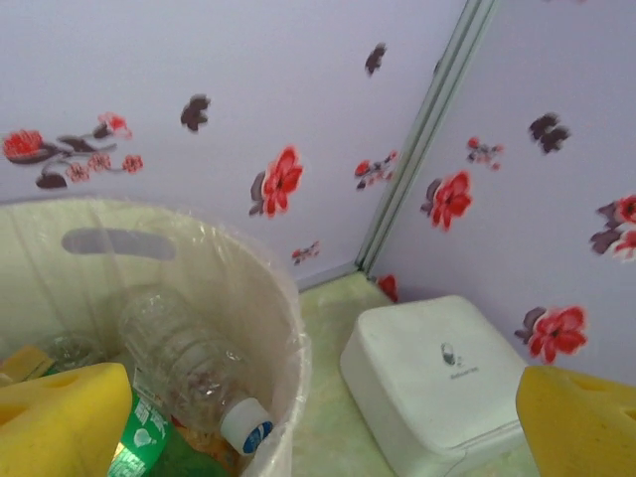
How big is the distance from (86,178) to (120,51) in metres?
0.13

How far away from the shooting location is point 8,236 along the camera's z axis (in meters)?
0.28

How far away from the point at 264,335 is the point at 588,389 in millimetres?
251

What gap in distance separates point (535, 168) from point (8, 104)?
64.7 centimetres

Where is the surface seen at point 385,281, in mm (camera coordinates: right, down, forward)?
(147, 96, 859)

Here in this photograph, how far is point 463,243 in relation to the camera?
2.304 ft

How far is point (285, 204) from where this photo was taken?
0.61 meters

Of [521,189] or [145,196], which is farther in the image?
[521,189]

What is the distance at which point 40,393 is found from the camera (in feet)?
0.24

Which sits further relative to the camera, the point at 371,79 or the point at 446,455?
the point at 371,79

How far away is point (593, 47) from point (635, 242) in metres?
0.27

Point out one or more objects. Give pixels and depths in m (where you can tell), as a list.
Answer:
- clear bottle (184, 358)
- green bottle (149, 442): 0.220 m

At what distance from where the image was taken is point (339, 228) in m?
0.75

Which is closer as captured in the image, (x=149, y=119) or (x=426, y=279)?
(x=149, y=119)

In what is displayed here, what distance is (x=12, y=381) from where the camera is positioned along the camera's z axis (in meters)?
0.20

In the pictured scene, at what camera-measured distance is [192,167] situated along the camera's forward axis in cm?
47.2

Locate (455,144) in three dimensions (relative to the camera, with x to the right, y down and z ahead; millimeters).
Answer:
(239, -163, 676)

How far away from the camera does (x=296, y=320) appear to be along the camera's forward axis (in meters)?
0.26
